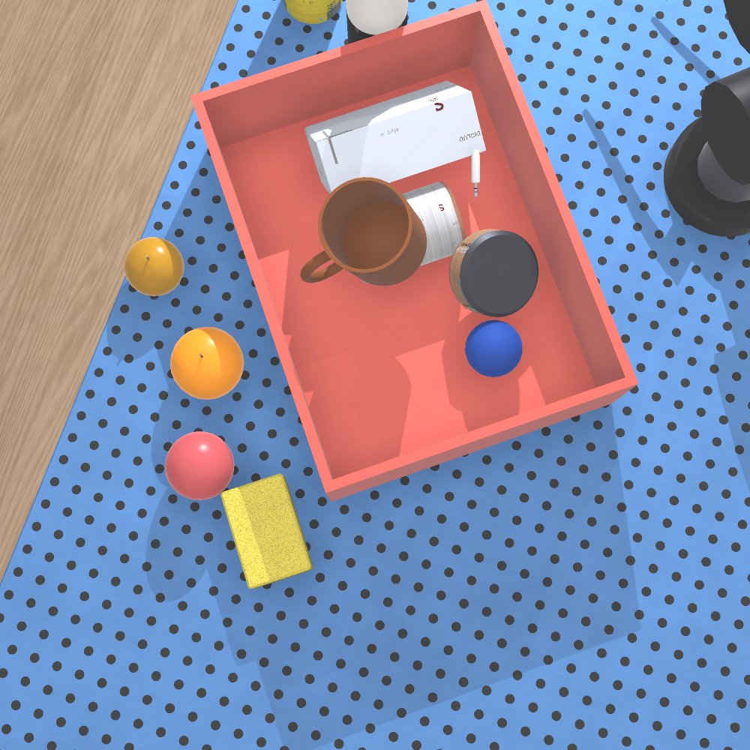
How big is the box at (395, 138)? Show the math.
Actual size: about 16.3 cm
Edge pixels: (315, 165), (476, 112)
Size in the image = sqrt((476 - 315)^2 + (165 - 112)^2) = 169 px
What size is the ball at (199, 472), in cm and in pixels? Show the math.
Actual size: about 6.5 cm
Edge pixels: (199, 431), (199, 499)
Size in the image = 499 - 431 = 68 px
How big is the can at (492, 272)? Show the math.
Actual size: about 8.8 cm
Edge pixels: (450, 265), (537, 280)
Size in the image = sqrt((537 - 450)^2 + (280 - 265)^2) = 88 px
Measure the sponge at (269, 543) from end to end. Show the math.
Actual size: about 9.7 cm
Edge pixels: (251, 482), (281, 579)
Size in the image = sqrt((281 - 251)^2 + (579 - 482)^2) = 102 px
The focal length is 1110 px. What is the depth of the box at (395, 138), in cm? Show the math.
Depth = focal length * actual size / size in the image = 1110 * 16.3 / 169 = 107.1 cm
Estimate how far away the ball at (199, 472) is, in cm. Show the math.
Depth = focal length * actual size / size in the image = 1110 * 6.5 / 68 = 106.1 cm
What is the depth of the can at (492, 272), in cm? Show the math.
Depth = focal length * actual size / size in the image = 1110 * 8.8 / 88 = 111.0 cm
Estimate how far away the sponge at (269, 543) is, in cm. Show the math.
Depth = focal length * actual size / size in the image = 1110 * 9.7 / 102 = 105.6 cm
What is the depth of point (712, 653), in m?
1.08
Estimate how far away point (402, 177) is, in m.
1.08
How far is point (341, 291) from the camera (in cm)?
114.3
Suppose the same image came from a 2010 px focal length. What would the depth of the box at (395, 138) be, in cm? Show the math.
Depth = focal length * actual size / size in the image = 2010 * 16.3 / 169 = 193.9 cm
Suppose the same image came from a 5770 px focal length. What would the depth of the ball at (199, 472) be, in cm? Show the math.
Depth = focal length * actual size / size in the image = 5770 * 6.5 / 68 = 551.5 cm
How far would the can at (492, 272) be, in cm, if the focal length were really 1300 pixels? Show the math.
Depth = focal length * actual size / size in the image = 1300 * 8.8 / 88 = 130.0 cm
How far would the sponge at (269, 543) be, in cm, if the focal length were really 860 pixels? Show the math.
Depth = focal length * actual size / size in the image = 860 * 9.7 / 102 = 81.8 cm
